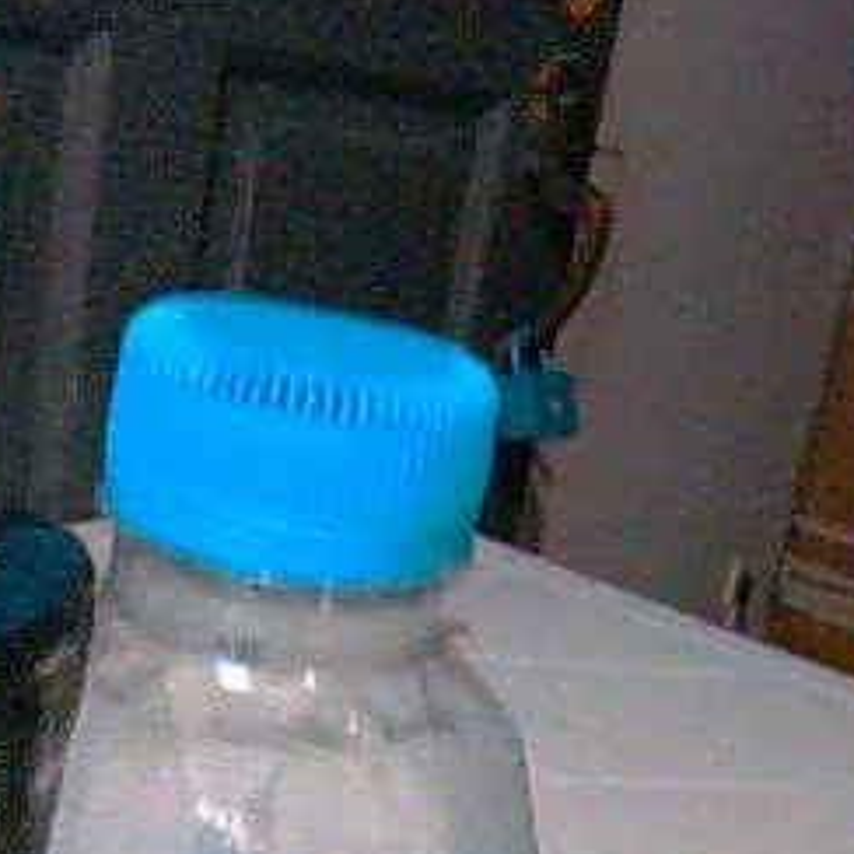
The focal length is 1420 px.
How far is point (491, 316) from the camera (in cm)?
92.6
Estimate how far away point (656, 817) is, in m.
0.508
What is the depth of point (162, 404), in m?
0.098
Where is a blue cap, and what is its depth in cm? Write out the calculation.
Pixel: (288, 442)
Opposite edges: (113, 409), (484, 483)
Size in pixels = √((484 − 113)² + (483 − 409)²) = 378 px
Physical size ≈ 2.8 cm
Distance = focal length × physical size / size in pixels = 1420 × 2.8 / 378 = 10.5 cm
